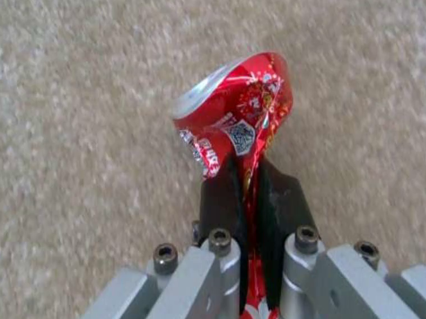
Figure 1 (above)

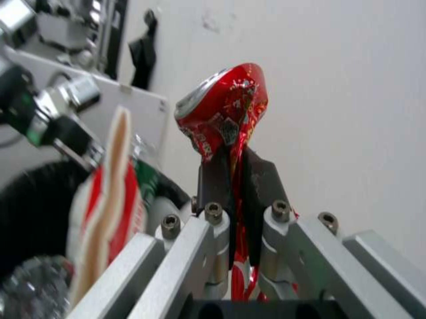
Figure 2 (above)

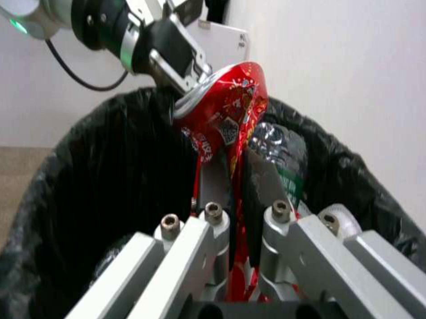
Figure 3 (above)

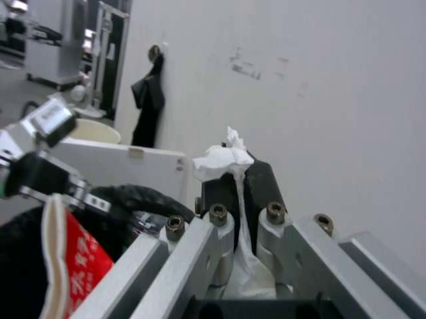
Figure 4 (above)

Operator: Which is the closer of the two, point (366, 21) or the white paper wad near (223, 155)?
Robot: the white paper wad near (223, 155)
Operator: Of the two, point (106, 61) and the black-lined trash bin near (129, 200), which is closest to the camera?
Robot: the black-lined trash bin near (129, 200)
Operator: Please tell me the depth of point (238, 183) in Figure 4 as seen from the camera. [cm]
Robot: about 11.9 centimetres
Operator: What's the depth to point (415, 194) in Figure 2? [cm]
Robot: about 27.6 centimetres
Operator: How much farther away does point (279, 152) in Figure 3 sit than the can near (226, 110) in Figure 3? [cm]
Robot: about 7.7 centimetres
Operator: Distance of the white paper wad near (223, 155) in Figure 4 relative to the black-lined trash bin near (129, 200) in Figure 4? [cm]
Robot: about 19.4 centimetres
